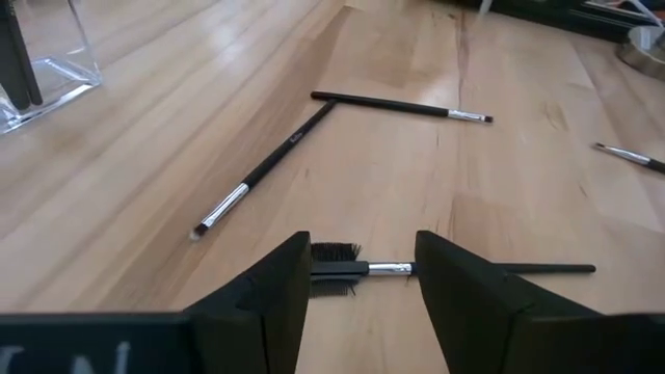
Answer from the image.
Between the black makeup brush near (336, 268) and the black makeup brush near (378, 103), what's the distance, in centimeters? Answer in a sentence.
It's about 14.6 centimetres.
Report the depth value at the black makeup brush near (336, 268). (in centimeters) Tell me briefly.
Roughly 15.6 centimetres from the viewpoint.
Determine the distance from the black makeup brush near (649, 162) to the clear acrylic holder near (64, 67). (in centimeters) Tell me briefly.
Close to 42.9 centimetres.
